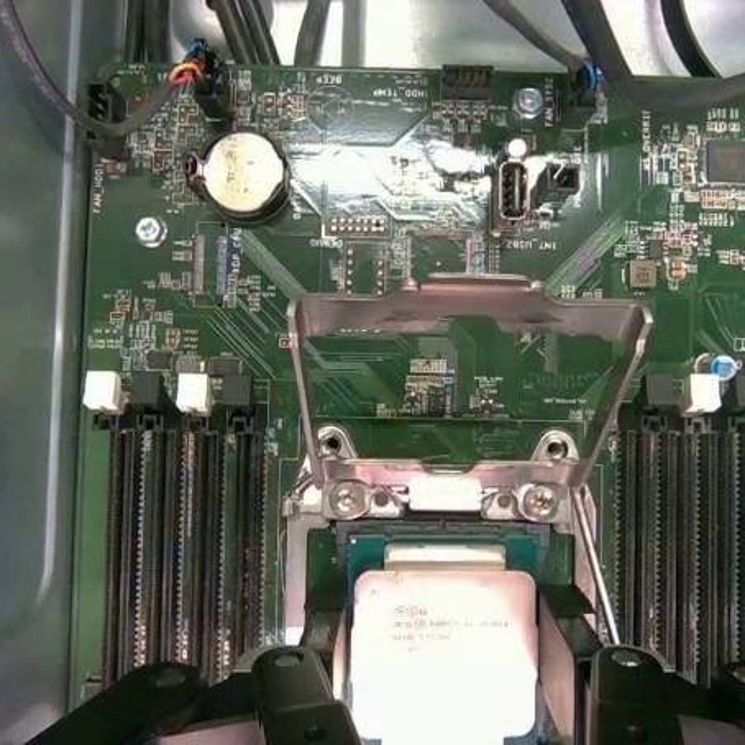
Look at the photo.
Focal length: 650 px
the cpu at 442,653 distance to camera (cm): 14.6
width of the coin battery at 246,173 in scene (cm): 2.1
real distance the cpu at 442,653 to the coin battery at 246,173 (cm): 12.2
measured depth of the coin battery at 246,173 (cm): 15.9
